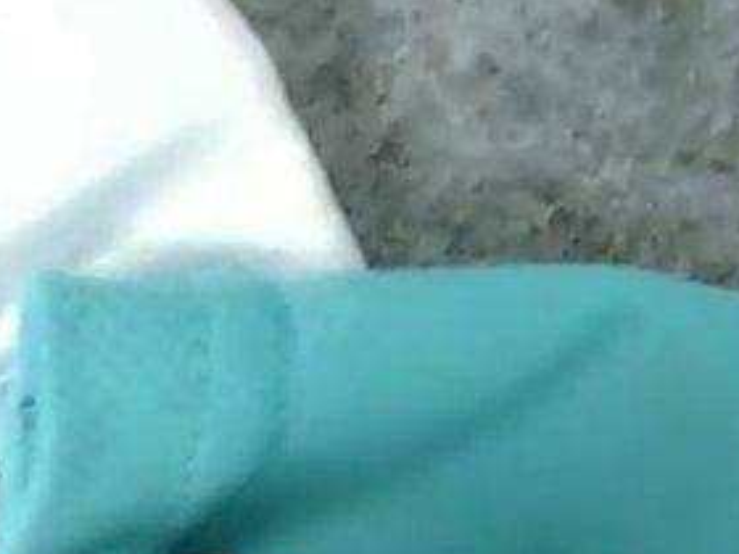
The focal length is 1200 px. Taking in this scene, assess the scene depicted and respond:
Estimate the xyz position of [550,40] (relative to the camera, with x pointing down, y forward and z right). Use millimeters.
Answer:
(-22, 116, 17)

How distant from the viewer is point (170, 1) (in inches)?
4.10

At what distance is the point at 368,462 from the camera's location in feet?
0.38

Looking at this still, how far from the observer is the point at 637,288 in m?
0.12

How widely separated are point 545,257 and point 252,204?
30 millimetres

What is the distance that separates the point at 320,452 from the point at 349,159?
2.8 cm

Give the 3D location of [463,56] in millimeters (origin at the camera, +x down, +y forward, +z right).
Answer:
(-20, 116, 9)

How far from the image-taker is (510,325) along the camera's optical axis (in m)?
0.11

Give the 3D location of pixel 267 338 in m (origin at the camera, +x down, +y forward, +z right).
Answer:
(0.006, 0.109, -0.009)

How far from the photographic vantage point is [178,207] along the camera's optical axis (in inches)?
4.26

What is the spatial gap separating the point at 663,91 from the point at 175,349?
0.05 metres

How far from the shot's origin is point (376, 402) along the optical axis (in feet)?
0.37

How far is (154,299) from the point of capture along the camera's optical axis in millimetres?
107

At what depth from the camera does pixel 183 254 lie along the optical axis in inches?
4.32

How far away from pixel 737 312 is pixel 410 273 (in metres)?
0.03

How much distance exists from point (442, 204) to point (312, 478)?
0.096 ft

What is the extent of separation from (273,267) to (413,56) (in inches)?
0.93

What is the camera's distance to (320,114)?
0.377 ft
